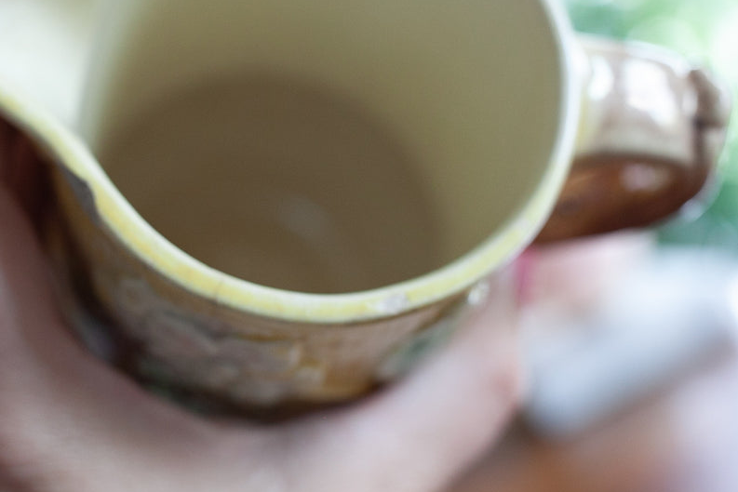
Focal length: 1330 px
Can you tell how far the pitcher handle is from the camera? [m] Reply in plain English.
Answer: Along the camera's viewing axis, the pitcher handle is 0.237 m out.
